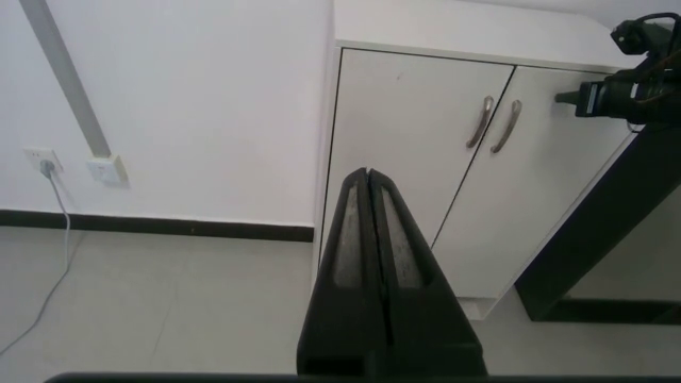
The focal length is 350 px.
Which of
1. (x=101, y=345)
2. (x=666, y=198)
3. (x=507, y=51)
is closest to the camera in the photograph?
(x=507, y=51)

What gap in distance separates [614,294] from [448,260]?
17.81 inches

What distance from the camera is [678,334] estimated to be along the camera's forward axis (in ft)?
2.907

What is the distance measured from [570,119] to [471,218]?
20.7 cm

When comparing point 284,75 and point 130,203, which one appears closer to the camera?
point 284,75

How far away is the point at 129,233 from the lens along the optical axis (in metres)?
0.912

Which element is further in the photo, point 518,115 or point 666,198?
point 666,198

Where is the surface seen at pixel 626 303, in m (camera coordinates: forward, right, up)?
(0.840, 0.706, -0.267)

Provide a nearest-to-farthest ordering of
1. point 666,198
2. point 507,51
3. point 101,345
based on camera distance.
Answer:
point 507,51 → point 666,198 → point 101,345

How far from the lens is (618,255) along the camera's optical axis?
2.170 feet

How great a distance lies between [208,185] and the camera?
32.22 inches

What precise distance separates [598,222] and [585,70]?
0.379 meters

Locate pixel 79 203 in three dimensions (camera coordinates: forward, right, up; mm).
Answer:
(851, -636, -22)

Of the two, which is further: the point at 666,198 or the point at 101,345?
the point at 101,345

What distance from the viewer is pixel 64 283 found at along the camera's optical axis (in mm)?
810

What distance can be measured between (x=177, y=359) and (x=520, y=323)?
0.802m

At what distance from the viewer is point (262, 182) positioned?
0.814 m

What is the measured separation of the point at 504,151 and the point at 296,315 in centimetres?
57.5

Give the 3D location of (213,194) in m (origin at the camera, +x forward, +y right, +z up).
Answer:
(0.838, -0.300, 0.002)

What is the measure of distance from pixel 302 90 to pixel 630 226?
0.629 metres

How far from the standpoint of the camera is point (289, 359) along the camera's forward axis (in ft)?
2.411

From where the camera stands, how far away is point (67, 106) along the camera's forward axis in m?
0.674

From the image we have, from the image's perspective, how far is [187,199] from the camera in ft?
2.778
